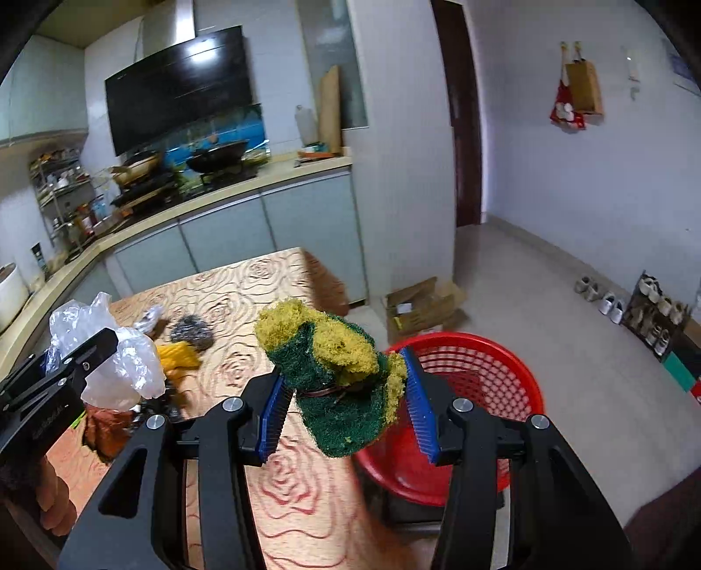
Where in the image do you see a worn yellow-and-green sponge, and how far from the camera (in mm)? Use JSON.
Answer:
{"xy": [337, 373], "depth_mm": 91}

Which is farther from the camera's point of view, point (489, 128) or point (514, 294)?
point (489, 128)

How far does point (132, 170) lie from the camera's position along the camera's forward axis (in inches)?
33.29

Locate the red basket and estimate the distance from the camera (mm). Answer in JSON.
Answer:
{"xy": [473, 386], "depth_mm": 319}

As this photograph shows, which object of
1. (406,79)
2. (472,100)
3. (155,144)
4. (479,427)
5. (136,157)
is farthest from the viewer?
(472,100)

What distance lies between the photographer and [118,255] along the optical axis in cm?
85.8

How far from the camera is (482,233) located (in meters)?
2.01

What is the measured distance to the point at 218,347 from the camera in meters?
0.35

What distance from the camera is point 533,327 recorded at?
1117 millimetres

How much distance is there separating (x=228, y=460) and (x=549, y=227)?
85.81 inches

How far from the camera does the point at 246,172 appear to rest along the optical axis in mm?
1155

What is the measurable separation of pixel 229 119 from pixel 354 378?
5.353 feet

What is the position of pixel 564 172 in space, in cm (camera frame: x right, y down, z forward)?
(144.1, -76.8, 124.5)

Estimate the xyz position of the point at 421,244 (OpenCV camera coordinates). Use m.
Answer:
(0.289, -0.174, 1.031)

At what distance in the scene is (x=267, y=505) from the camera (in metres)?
0.17

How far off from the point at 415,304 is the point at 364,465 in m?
0.95

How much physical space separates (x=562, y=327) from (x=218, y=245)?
169.2 cm

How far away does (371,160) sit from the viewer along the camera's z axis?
0.86 meters
